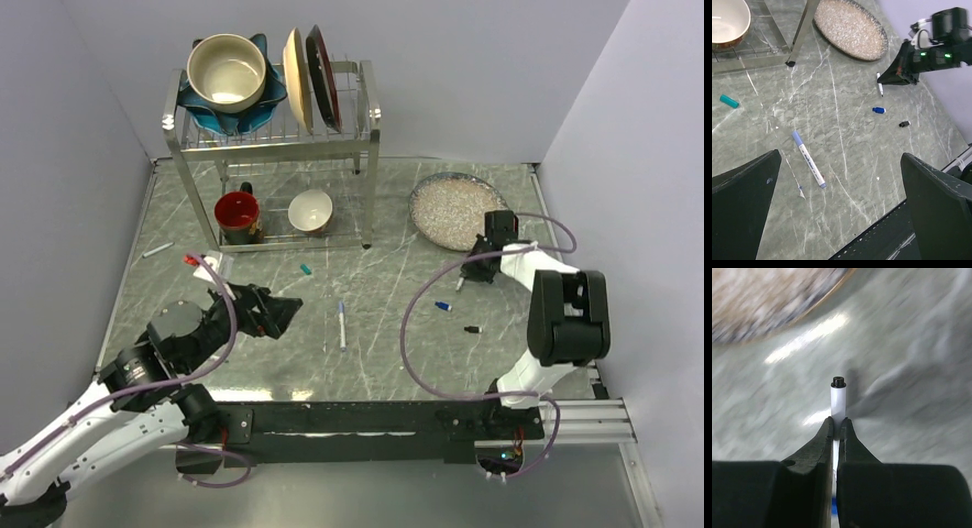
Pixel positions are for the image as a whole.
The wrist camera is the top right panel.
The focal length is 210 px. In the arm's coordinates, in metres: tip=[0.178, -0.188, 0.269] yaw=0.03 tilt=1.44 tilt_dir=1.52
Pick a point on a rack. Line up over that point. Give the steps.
Rack: pixel (730, 64)
Spot straight below the gripper: (766, 211)
Error right in the image ≈ -0.123 m
Error up in the image ≈ 0.246 m
Image right, in the arm's axes = (cos(yaw), sin(yaw)) = (cos(0.03), sin(0.03)) = (1.000, 0.030)
Image up, in the arm's axes = (-sin(yaw), cos(yaw)) = (-0.030, 1.000)
Move = error right × image right + error up × image up = -0.123 × (1.000, 0.030) + 0.246 × (-0.030, 1.000) = (-0.130, 0.242) m
Target = tip + move = (0.178, -0.188) + (-0.130, 0.242) = (0.048, 0.054) m
Distance to move = √((-0.130)² + 0.242²) = 0.275 m
Lined up before the move (within 0.02 m)? 0.275 ≥ 0.02, so no
